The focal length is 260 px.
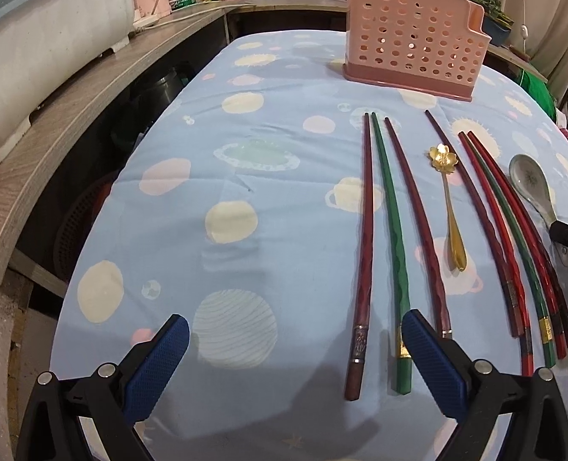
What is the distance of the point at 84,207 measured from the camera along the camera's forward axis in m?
0.452

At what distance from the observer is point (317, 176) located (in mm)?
187

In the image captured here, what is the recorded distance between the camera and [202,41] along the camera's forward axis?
0.530 m

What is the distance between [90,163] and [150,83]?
9.52 inches

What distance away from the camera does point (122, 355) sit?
12.3cm

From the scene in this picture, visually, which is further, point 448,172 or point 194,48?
point 194,48

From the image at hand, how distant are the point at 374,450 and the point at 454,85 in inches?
15.04

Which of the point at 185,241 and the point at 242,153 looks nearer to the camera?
the point at 185,241

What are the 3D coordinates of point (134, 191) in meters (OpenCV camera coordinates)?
(-0.127, -0.034, 0.194)

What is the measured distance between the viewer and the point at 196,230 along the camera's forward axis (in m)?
0.168

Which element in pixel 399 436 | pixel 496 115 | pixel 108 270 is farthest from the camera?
pixel 496 115

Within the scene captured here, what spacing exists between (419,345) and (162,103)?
62.4cm

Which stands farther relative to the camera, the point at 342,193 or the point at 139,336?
the point at 342,193

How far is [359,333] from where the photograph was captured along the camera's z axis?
0.125m

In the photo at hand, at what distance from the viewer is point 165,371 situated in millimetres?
84

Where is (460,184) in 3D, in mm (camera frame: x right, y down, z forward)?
(147, -40, 179)

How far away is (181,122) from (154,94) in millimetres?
350

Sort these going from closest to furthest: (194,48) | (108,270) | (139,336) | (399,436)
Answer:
(399,436) < (139,336) < (108,270) < (194,48)

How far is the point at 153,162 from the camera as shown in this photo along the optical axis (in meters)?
0.211

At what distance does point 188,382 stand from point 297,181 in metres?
0.149

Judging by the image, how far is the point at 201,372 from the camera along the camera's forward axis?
0.393ft

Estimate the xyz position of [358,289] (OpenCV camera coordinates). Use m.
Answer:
(0.042, 0.033, 0.140)

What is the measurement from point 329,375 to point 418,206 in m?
0.126
